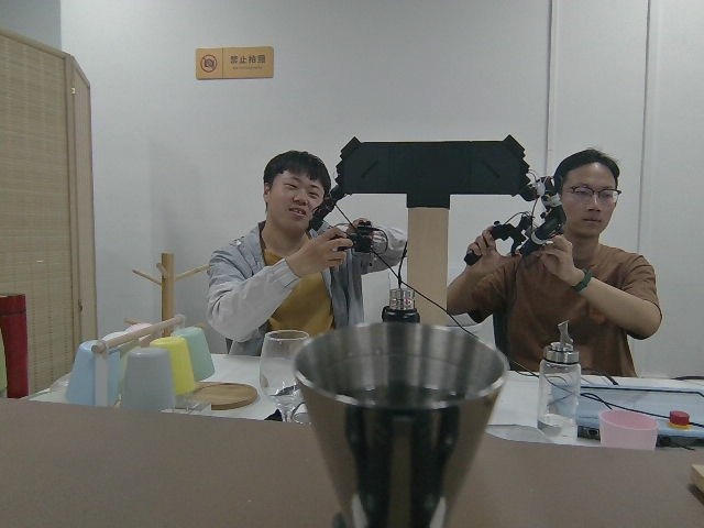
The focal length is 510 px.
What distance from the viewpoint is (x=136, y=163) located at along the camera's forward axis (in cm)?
263.0

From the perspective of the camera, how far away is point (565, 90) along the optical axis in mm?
2371

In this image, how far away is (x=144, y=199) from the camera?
8.649ft

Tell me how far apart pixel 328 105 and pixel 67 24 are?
1437 millimetres

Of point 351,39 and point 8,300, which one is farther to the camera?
point 351,39

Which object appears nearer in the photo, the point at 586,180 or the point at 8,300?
the point at 8,300

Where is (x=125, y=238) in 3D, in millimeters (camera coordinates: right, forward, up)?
(-1180, 2662, 150)

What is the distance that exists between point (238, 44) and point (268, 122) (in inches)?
16.30

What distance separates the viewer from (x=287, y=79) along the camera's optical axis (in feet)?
8.25

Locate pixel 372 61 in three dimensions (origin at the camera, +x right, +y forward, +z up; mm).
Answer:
(95, 2466, 994)

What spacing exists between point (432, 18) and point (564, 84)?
691 millimetres

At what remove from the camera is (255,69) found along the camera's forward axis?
2529 mm

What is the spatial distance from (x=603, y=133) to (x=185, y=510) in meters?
2.47

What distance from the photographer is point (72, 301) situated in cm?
186.8

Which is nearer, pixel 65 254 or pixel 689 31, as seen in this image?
pixel 65 254

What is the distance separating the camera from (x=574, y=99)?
7.771 feet

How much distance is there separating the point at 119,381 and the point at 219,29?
224.8 centimetres

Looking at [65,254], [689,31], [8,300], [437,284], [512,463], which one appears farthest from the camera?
[689,31]

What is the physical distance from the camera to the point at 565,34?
7.732 ft

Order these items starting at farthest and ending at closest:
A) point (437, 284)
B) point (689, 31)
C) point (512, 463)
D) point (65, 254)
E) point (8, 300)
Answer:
point (689, 31) > point (65, 254) > point (437, 284) > point (8, 300) > point (512, 463)

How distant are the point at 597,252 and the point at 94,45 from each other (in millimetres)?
2574

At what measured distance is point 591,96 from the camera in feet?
7.74

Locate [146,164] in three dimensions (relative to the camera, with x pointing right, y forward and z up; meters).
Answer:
(-1.056, 2.624, 0.527)
